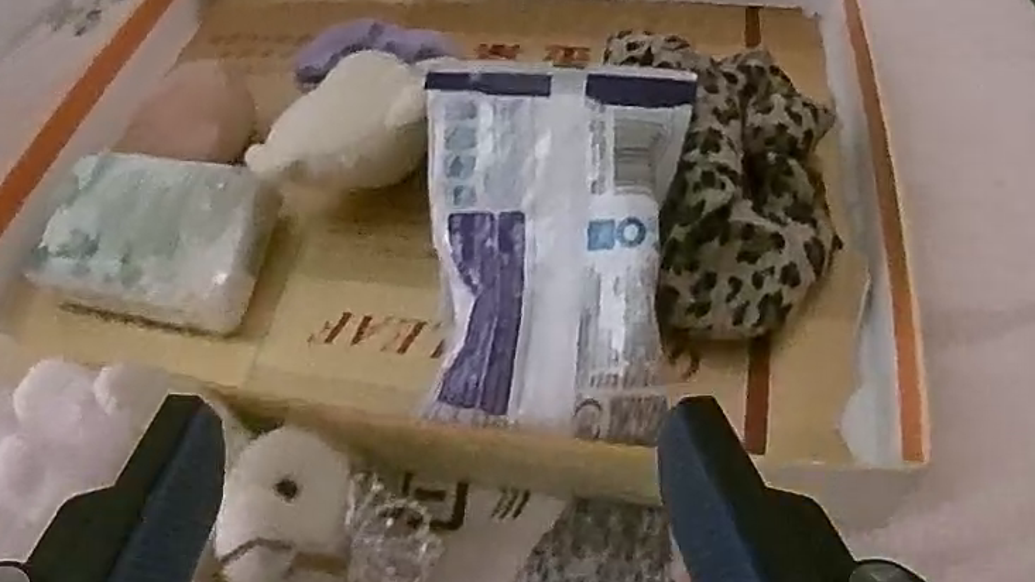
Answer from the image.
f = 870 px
Q1. If you stood in front of the camera looking at it, would the toy be on your right?
A1. yes

Q2. Which border of the frame, right or left, lies nearest the toy?
A2. left

Q3. For the orange-rimmed box @ <340, 336> to come early in a sideways sweep across the picture, which side should the sweep start on, right or left?
A3. left

